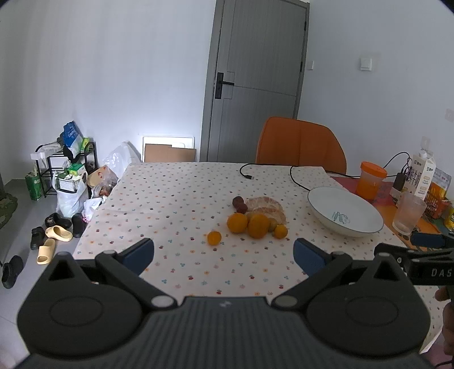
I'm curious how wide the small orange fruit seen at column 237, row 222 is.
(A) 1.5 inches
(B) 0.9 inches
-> A
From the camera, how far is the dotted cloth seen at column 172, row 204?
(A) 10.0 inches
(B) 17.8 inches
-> B
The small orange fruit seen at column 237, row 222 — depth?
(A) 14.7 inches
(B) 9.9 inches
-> A
